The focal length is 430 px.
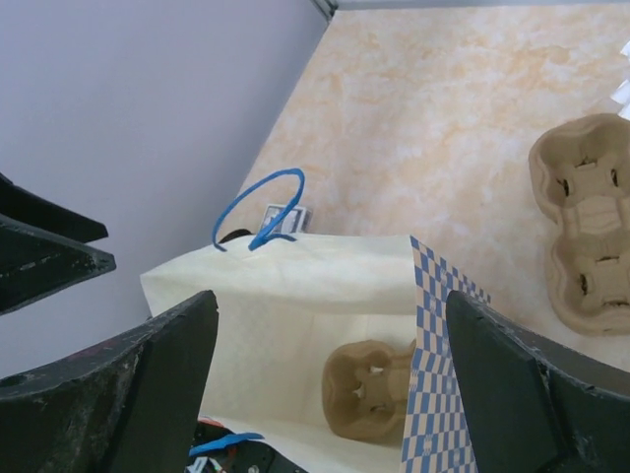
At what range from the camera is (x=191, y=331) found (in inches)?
4.78

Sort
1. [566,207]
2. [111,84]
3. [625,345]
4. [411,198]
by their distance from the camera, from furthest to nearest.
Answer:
[111,84], [411,198], [566,207], [625,345]

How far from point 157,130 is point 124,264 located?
0.245 meters

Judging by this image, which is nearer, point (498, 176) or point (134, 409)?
point (134, 409)

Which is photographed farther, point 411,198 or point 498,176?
point 411,198

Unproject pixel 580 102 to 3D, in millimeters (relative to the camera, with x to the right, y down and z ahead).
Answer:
(325, -163, 497)

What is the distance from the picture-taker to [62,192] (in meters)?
0.680

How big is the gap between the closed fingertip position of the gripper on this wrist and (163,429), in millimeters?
67

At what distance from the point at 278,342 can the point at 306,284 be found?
15.2 centimetres

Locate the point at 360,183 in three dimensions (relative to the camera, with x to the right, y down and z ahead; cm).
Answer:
(7.2, -8.1, 65.6)

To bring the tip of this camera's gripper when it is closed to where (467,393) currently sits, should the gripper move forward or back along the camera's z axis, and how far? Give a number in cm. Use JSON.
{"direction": "back", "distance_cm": 2.8}

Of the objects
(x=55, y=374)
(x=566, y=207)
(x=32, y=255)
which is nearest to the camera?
(x=55, y=374)

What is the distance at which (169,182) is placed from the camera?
31.26 inches

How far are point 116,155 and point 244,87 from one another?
0.896ft

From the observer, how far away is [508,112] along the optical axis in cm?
54.9

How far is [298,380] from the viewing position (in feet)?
1.862

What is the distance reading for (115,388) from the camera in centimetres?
8.1

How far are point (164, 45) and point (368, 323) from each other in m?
0.555

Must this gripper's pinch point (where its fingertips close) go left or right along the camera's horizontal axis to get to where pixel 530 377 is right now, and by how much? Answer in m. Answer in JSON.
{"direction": "right", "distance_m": 0.037}

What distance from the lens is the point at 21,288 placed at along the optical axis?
28.9 cm

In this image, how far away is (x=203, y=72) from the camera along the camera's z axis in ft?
2.534

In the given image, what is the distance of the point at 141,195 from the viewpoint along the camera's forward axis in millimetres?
765

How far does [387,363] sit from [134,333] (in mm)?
436

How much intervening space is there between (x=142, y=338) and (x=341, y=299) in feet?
1.164

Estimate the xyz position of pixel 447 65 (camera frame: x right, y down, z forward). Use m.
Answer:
(0.203, -0.261, 0.637)

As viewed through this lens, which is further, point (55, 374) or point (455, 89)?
point (455, 89)

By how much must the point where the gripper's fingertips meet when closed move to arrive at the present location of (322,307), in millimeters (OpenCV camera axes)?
(4, 66, 374)
